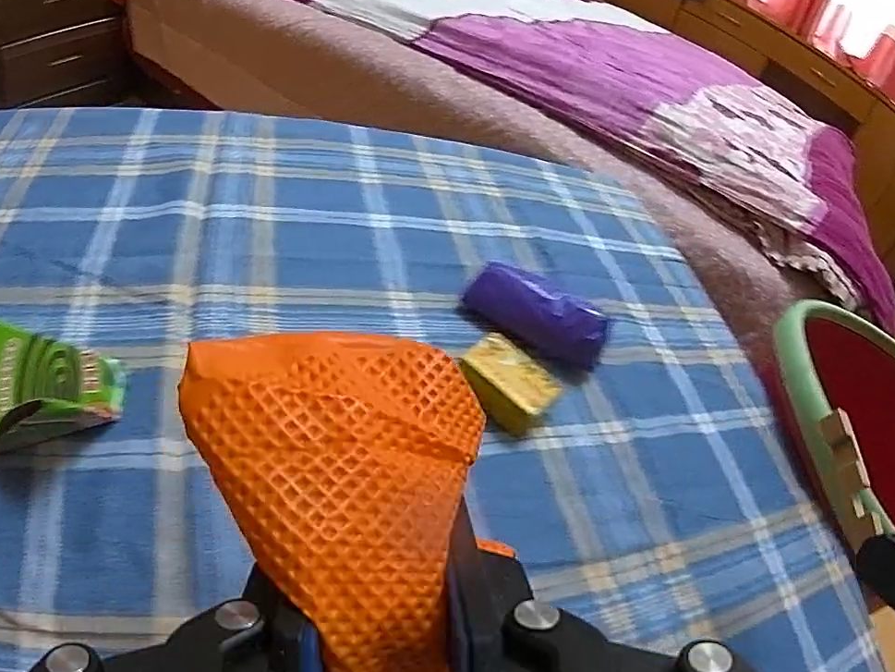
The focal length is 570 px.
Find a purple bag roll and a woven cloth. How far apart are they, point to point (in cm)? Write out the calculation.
Purple bag roll: at (522, 303), depth ≈ 27.0 cm
Woven cloth: at (122, 541), depth ≈ 16.7 cm
Gap across the image ≈ 17.6 cm
Depth gap = 27.0 - 16.7 = 10.3 cm
Distance = sqrt(gap across the image^2 + depth gap^2) = sqrt(17.6^2 + 10.3^2) = 20.4 cm
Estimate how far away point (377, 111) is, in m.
0.895
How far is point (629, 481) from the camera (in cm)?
23.3
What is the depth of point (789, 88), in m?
2.125
